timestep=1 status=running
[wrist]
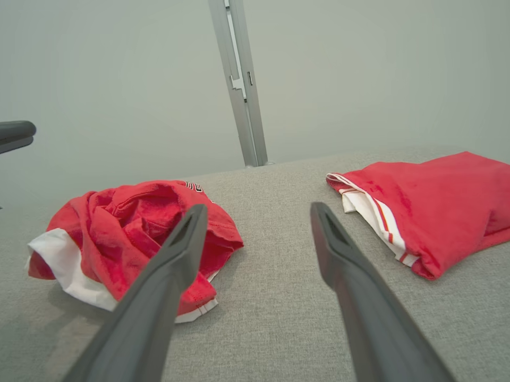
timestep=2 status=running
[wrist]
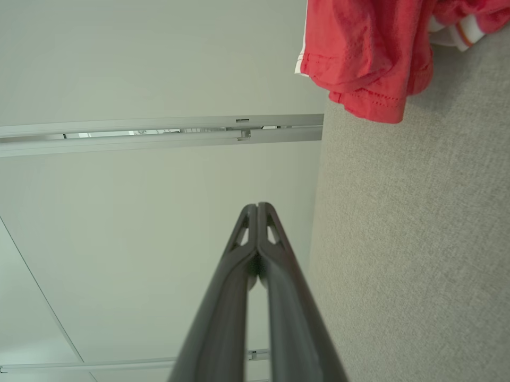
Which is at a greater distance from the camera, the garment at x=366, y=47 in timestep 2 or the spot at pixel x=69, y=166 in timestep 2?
The spot at pixel x=69, y=166 in timestep 2
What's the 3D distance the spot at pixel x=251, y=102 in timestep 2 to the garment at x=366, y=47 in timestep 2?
54 cm
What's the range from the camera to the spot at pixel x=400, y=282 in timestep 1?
23 cm
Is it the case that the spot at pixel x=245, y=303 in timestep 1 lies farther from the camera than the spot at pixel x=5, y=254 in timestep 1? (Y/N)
N
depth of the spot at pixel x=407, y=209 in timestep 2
21 cm
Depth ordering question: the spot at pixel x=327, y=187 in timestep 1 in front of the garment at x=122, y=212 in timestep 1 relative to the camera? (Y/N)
N
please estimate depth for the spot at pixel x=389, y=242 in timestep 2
23 cm
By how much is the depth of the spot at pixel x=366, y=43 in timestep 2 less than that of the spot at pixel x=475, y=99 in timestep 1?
55 cm
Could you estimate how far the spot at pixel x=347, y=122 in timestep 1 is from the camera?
74 cm
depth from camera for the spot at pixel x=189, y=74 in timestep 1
70 cm
